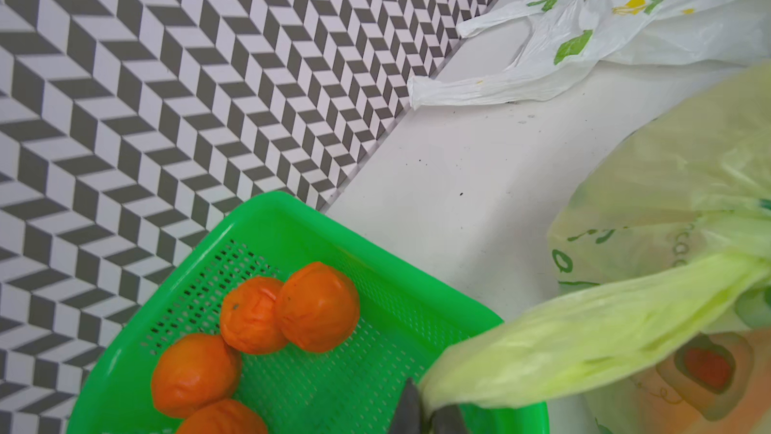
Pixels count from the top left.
Work out how the tool tip must move in its own frame to touch the green basket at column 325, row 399. I need it in cm. Answer: Left 7.4 cm, down 19.8 cm and forward 12.9 cm.
